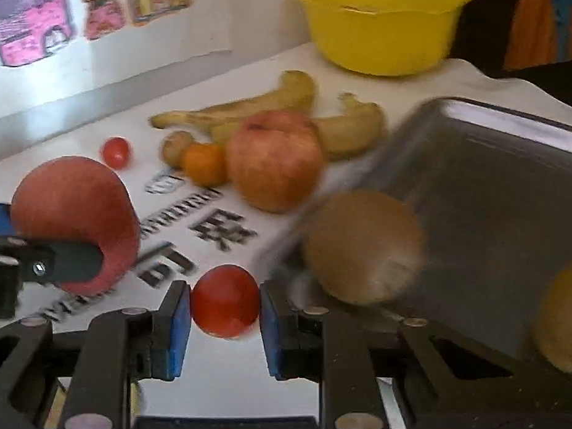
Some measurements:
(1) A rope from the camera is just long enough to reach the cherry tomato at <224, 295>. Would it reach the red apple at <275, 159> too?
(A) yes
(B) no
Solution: B
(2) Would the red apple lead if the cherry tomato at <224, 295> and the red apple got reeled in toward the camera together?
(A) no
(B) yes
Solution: A
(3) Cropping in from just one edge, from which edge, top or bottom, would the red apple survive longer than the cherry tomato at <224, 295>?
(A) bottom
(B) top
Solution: A
